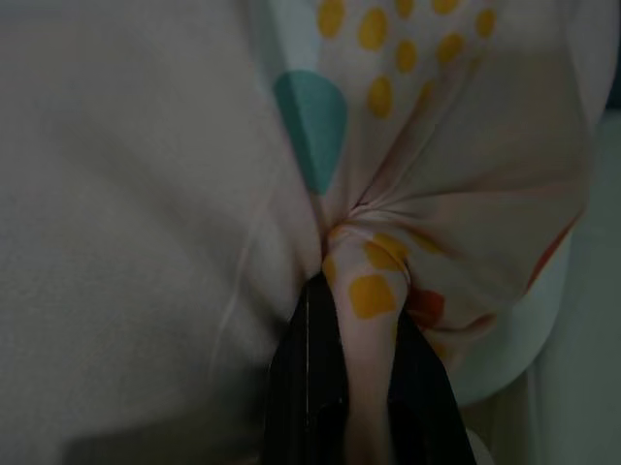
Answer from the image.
The camera's distance to pixel (464, 139) comes out to 3.8 in.
Seen from the camera, pixel (293, 87) lies at a depth of 3.1 in.
Pixel (273, 51) is at a depth of 3.0 in.
The camera is separated from pixel (195, 311) by 2.9 in.
Pixel (298, 98) lies at roughly 3.1 in from the camera.
The camera's distance to pixel (29, 162) comes out to 2.7 in.
In camera coordinates, pixel (117, 189) has a depth of 2.7 in.
